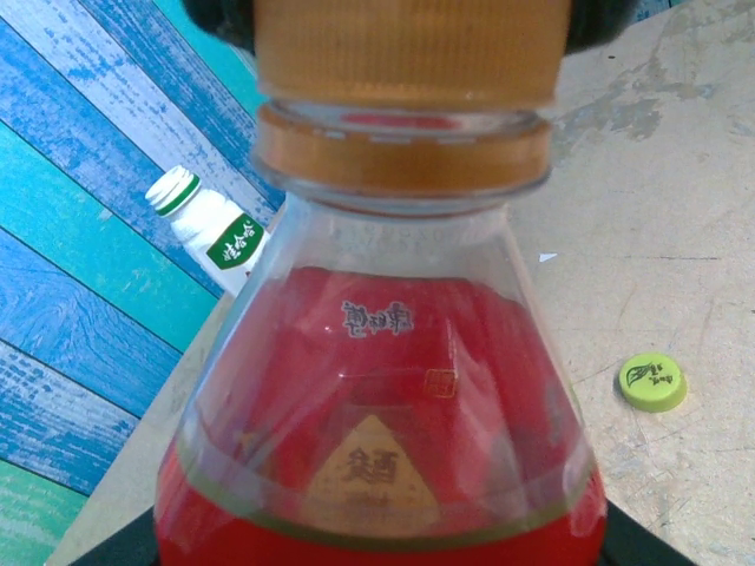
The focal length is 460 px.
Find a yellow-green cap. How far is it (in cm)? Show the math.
Position in the image: (651, 380)
Endpoints: (652, 353), (652, 412)
Size in pixels = 412 - 353 = 59 px
Real size ≈ 3.1 cm
Depth = focal length · real size / size in pixels = 460 · 3.1 / 59 = 24.2 cm
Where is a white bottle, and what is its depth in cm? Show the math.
Position in the image: (218, 235)
Endpoints: (161, 176), (251, 266)
Size in pixels = √((251 - 161)² + (266 - 176)²) = 127 px
Real size ≈ 9.1 cm
Depth = focal length · real size / size in pixels = 460 · 9.1 / 127 = 33.0 cm
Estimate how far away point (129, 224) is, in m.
0.593
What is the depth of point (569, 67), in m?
0.525
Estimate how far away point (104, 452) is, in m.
0.533
